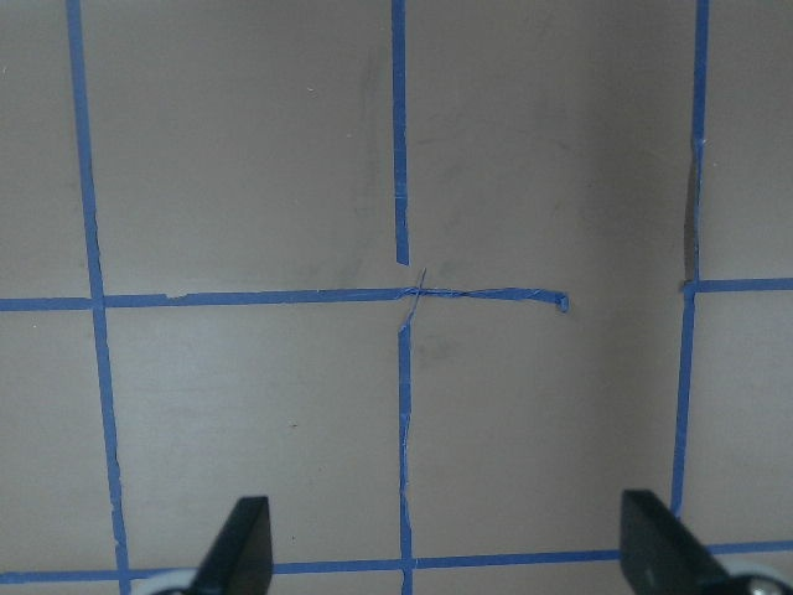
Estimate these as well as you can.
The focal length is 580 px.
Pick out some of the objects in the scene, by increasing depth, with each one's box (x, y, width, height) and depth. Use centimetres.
- blue tape: [691, 0, 19, 280], 44.1 cm
- blue tape: [392, 0, 17, 265], 44.8 cm
- blue tape: [0, 298, 93, 13], 45.4 cm
- blue tape: [66, 0, 64, 595], 45.7 cm
- blue tape: [104, 286, 465, 26], 46.4 cm
- blue tape: [694, 278, 99, 15], 47.3 cm
- blue tape: [670, 284, 25, 233], 49.0 cm
- blue tape: [0, 570, 118, 15], 49.1 cm
- blue tape: [274, 559, 129, 15], 50.0 cm
- blue tape: [416, 550, 204, 19], 50.5 cm
- blue tape: [708, 540, 85, 15], 51.0 cm

